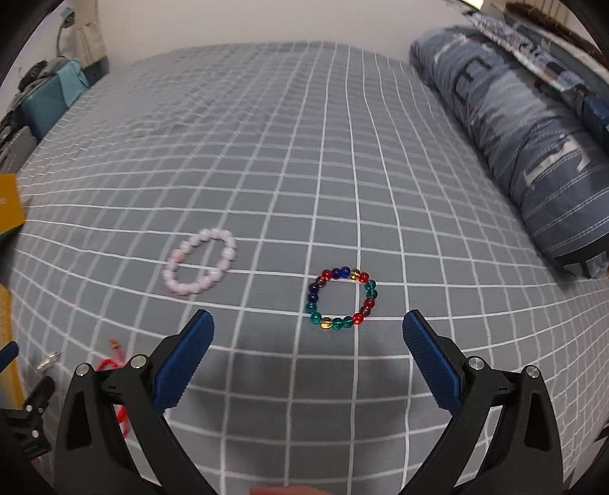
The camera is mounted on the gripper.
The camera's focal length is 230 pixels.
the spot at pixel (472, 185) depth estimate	351 mm
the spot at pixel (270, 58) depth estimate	557 mm
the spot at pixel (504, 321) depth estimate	192 mm
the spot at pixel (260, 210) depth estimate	256 mm
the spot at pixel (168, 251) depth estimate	211 mm
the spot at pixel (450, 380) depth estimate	60 mm
